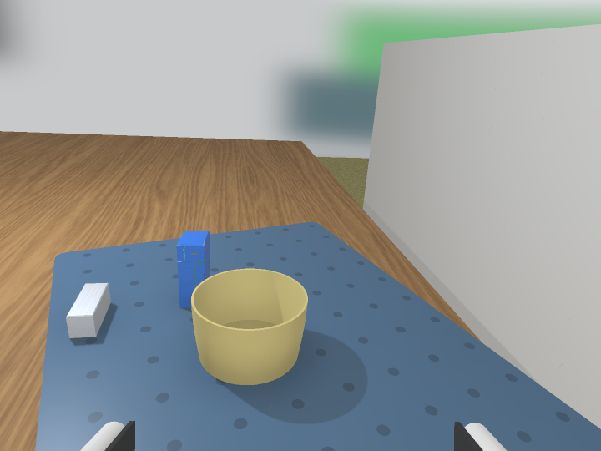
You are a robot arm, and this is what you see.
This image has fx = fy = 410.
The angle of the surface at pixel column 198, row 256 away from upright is 0 degrees.
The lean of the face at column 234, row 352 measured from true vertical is 4 degrees.
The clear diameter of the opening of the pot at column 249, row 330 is 0.101 meters.
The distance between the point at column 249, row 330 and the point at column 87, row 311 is 0.178 meters.
